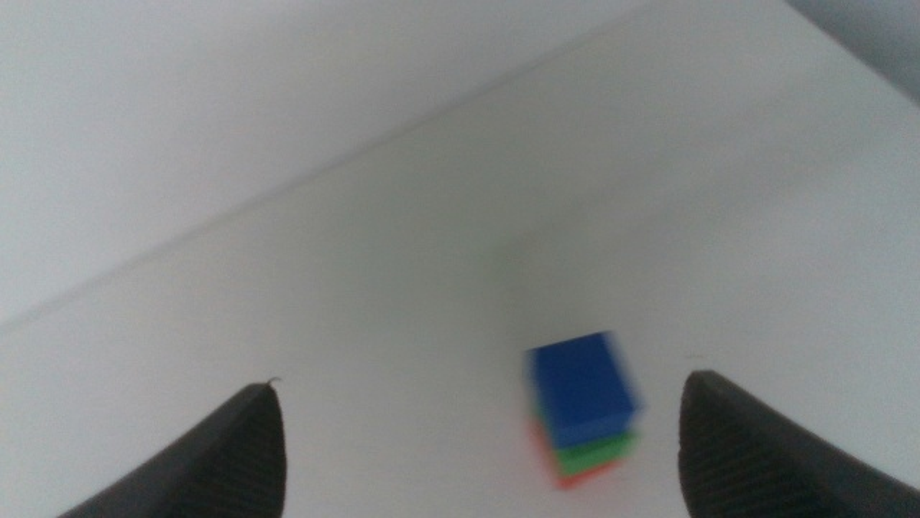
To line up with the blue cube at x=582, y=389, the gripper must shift right.
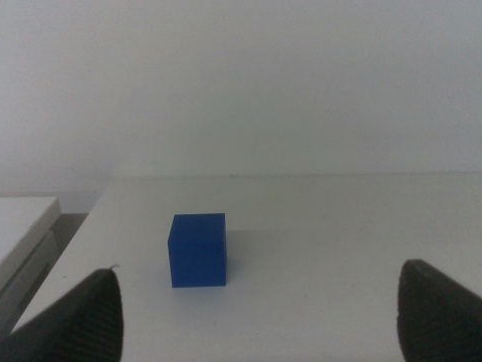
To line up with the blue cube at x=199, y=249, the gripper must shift left.
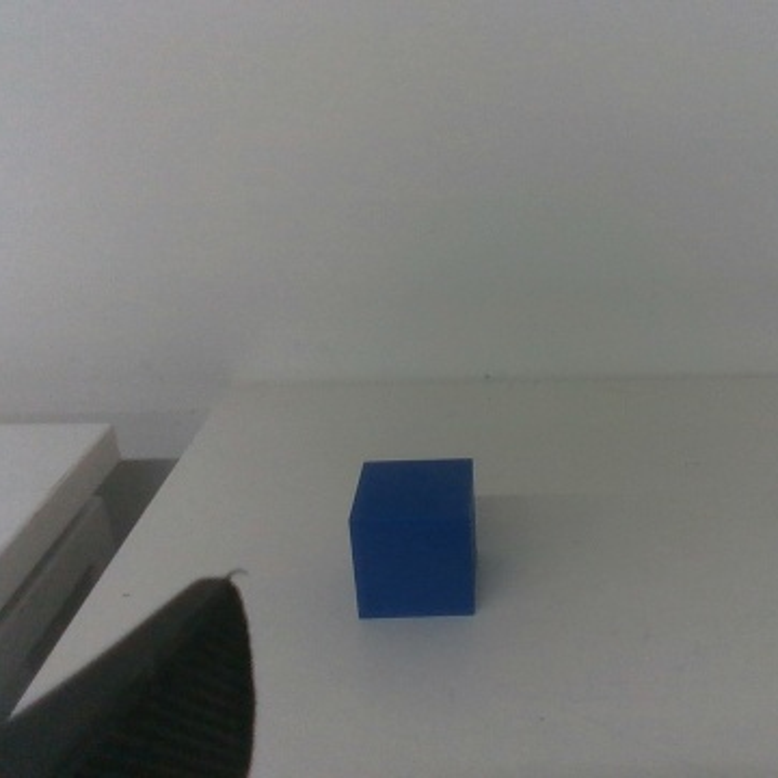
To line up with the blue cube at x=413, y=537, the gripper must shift left.
